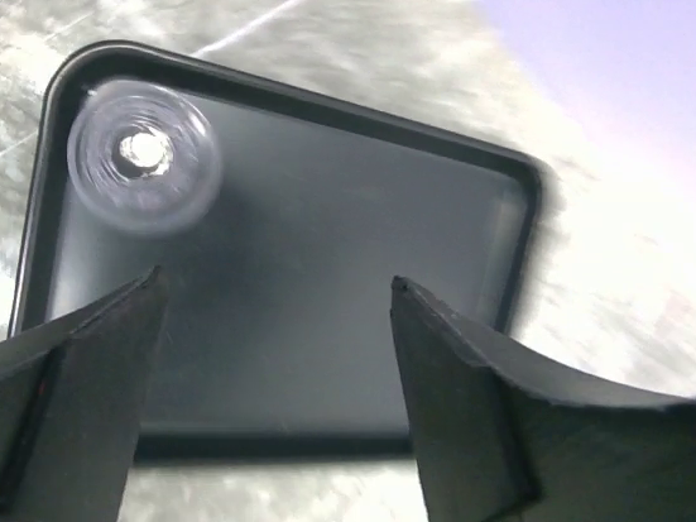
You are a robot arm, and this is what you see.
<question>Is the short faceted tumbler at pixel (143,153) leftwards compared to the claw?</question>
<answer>yes</answer>
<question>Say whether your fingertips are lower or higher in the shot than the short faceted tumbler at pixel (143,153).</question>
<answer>lower</answer>
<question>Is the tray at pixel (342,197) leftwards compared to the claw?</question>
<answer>no</answer>
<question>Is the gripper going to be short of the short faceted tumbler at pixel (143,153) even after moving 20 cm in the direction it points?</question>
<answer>no</answer>
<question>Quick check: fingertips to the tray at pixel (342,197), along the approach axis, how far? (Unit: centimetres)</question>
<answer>14.4 cm</answer>
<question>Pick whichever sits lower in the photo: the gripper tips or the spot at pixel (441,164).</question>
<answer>the gripper tips</answer>
